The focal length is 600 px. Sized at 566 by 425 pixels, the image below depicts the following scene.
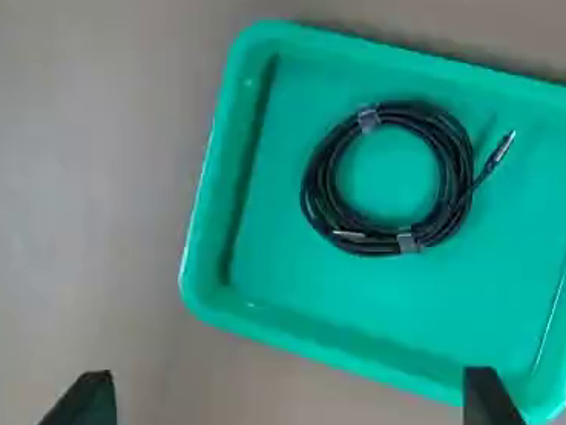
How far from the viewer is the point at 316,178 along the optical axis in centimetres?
49.1

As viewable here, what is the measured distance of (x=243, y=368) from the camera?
555mm

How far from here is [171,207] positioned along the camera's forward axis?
55.1 centimetres

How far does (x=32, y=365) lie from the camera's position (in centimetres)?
61.9

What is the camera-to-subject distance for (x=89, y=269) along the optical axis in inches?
23.02

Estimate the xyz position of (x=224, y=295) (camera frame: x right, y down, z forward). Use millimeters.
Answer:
(-50, 72, 538)

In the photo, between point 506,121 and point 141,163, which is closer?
point 506,121

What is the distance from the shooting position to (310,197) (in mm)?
494

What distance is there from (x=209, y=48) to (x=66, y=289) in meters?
0.27

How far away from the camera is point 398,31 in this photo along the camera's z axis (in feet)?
1.54

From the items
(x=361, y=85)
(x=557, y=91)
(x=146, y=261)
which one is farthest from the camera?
(x=146, y=261)

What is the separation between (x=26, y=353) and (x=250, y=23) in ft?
1.29

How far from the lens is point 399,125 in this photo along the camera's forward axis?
0.46m

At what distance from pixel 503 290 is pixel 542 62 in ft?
0.61

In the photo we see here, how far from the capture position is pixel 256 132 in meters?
0.52

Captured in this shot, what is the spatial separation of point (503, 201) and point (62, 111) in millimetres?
407

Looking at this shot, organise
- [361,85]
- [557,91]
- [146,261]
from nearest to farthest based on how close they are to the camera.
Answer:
[557,91]
[361,85]
[146,261]

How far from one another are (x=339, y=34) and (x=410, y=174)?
0.13 metres

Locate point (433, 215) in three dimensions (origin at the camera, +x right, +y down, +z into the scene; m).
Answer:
(0.121, 0.002, 0.472)

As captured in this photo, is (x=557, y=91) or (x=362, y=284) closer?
(x=557, y=91)

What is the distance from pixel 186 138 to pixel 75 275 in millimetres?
176

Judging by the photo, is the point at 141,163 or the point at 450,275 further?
the point at 141,163

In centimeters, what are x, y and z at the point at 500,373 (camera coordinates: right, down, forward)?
(18.1, 13.3, 49.0)
